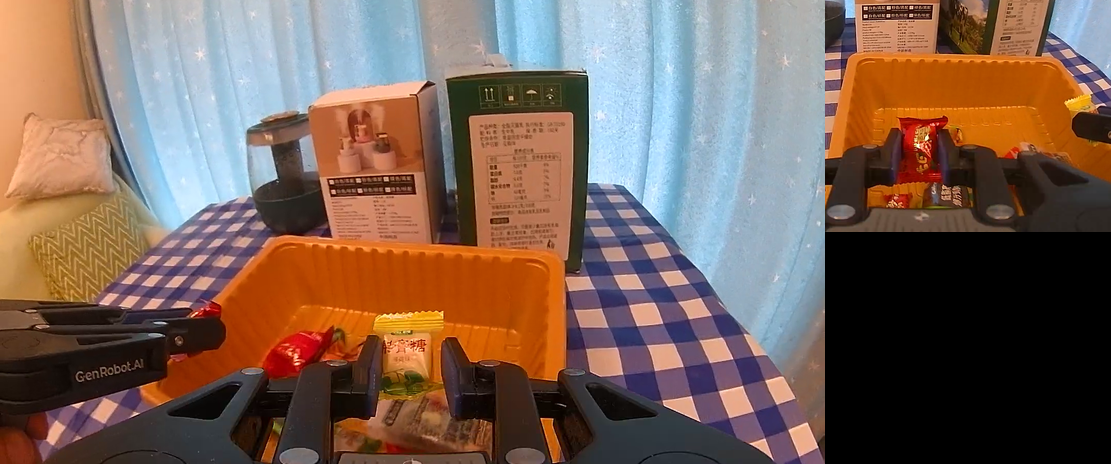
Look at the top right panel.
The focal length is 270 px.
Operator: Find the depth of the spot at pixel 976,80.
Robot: 13.0 in
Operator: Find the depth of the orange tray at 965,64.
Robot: 12.3 in
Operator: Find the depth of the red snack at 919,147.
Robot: 5.5 in
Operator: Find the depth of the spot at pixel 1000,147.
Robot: 12.2 in
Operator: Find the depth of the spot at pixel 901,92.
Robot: 12.4 in
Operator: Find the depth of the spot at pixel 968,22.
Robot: 15.5 in
